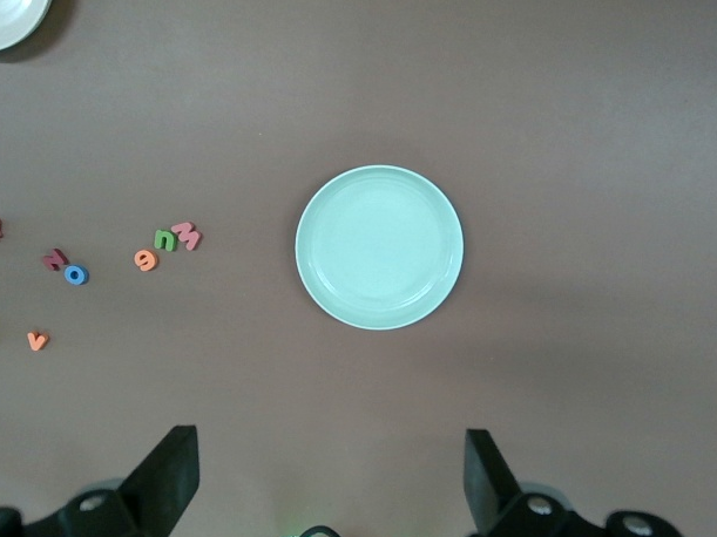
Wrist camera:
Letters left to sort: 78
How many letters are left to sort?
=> 78 letters
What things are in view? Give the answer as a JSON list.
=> ["round turquoise plate", "part of a white dish", "small colourful letters", "black gripper fingers"]
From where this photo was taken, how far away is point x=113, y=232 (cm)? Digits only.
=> 57.1
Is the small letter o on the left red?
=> No, it's blue.
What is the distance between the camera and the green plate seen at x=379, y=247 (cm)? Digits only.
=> 55.7
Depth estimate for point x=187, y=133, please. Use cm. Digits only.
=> 53.8
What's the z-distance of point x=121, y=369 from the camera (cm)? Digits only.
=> 61.7
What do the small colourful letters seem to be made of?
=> They seem to be made of foam or plastic.
